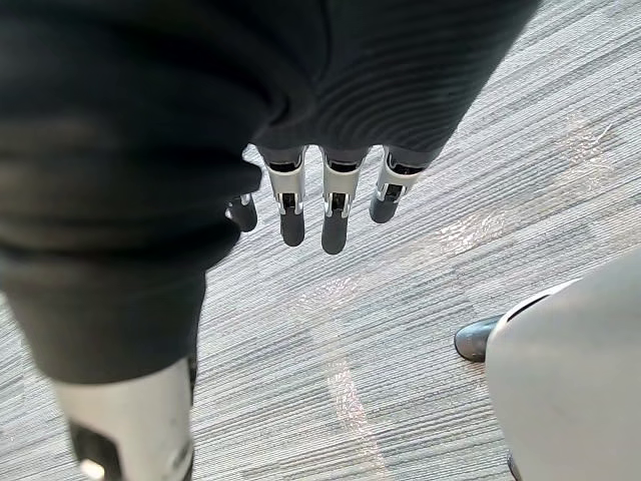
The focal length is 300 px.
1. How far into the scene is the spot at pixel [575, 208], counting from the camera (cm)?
Estimated at 47.1 centimetres.
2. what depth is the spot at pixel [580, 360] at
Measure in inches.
The camera is 6.2 inches from the spot at pixel [580, 360].
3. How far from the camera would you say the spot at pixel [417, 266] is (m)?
The spot at pixel [417, 266] sits about 0.538 metres away.
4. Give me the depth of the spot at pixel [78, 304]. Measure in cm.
Roughly 4.4 centimetres from the viewpoint.
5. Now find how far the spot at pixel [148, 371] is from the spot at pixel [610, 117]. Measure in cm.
approx 69.9 centimetres
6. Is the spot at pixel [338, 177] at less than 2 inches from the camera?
Nope
